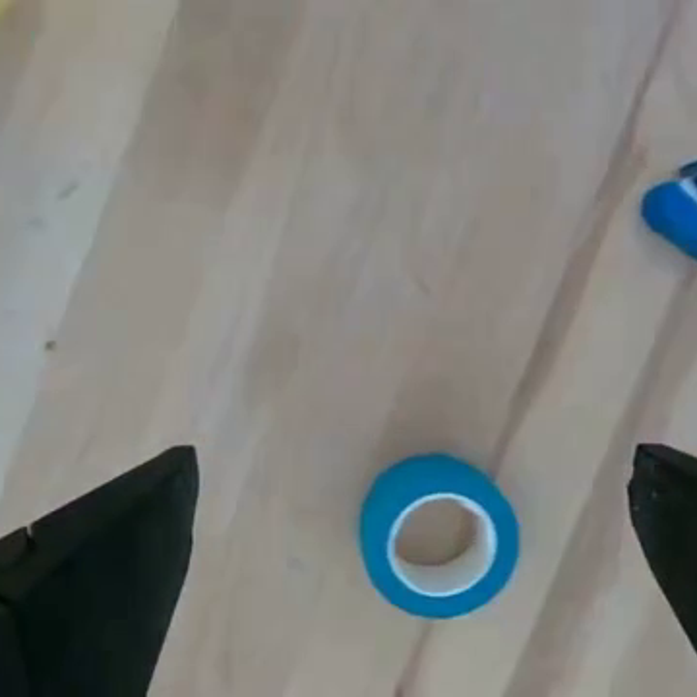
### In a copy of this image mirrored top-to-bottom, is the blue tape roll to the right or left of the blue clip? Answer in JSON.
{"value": "left"}

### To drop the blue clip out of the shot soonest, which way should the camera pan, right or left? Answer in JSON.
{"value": "left"}

